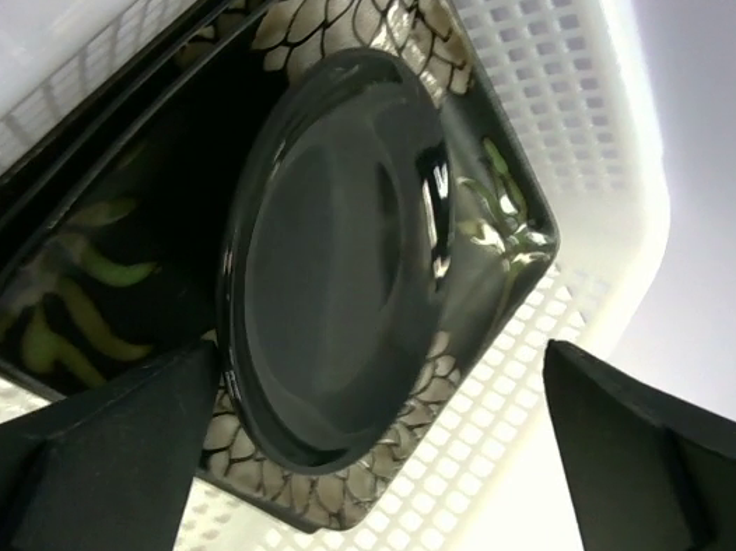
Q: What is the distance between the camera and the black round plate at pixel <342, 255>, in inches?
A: Approx. 7.9 in
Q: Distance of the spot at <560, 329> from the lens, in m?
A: Approx. 0.287 m
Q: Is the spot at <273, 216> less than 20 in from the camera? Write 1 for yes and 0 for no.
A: 1
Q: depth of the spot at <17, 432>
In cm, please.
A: Approx. 8.6 cm
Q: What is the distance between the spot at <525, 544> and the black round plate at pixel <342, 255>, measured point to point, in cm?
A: Approx. 39.4 cm
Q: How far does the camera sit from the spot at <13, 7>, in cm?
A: Approx. 10.6 cm
